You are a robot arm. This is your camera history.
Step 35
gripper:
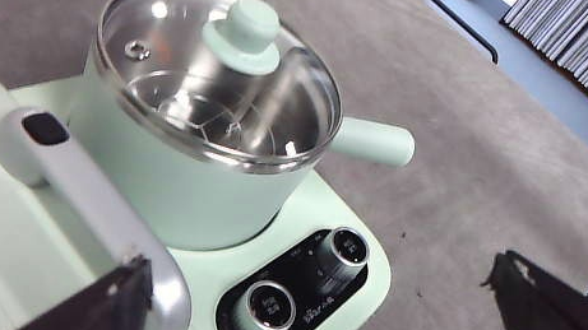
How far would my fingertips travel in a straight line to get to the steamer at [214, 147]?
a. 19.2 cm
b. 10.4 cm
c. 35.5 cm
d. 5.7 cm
a. 19.2 cm
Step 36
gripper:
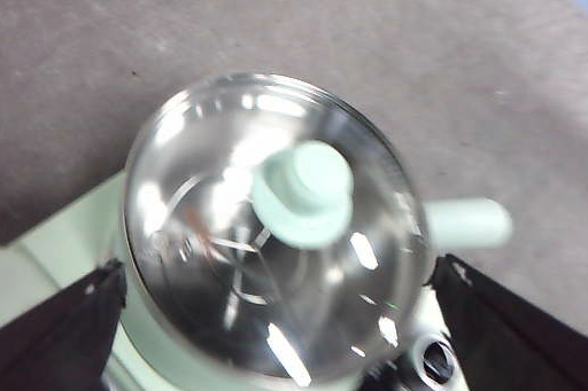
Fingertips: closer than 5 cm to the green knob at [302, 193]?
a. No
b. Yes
a. No
